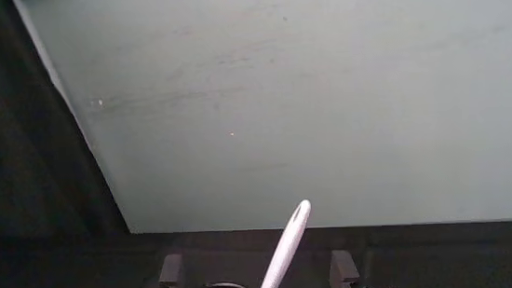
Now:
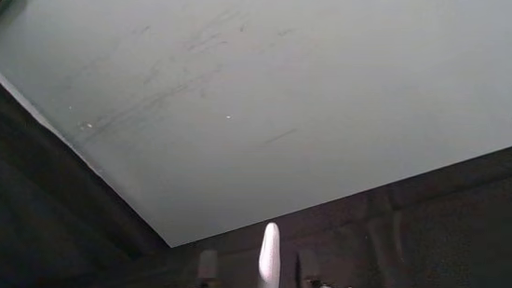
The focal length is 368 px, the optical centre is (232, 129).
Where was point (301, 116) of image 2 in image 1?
[297, 152]
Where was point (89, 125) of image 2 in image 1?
[100, 102]
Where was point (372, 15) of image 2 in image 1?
[386, 85]
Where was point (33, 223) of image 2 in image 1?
[16, 176]
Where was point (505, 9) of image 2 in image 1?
[494, 115]
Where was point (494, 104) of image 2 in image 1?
[465, 193]
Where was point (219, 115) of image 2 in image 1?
[224, 129]
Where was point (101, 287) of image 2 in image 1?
[75, 250]
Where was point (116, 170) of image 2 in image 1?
[109, 151]
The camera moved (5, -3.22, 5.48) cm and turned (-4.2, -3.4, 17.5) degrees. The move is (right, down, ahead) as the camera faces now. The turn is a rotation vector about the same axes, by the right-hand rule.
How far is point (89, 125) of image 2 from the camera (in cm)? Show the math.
Same point in image 1: (100, 102)
Lens distortion: small
Without the rotation = (100, 102) rotated by (4.2, 3.4, -17.5) degrees = (117, 113)
Disparity in x = 117 - 89 = 28 px
Pixels from centre = 117 - 232 = -115 px
Depth = (focal length * move right - pixels from centre * move ahead) / disparity = (368 * 5 - (-115) * 5.48) / 28 = (1840 - (-630.2)) / 28 = 2470.2 / 28 = 88.2 cm
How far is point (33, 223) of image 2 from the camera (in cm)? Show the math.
Same point in image 1: (16, 176)
Lens distortion: small
Without the rotation = (16, 176) rotated by (4.2, 3.4, -17.5) degrees = (65, 205)
Disparity in x = 65 - 33 = 32 px
Pixels from centre = 65 - 232 = -167 px
Depth = (focal length * move right - pixels from centre * move ahead) / disparity = (368 * 5 - (-167) * 5.48) / 32 = (1840 - (-915.16)) / 32 = 2755.16 / 32 = 86.1 cm
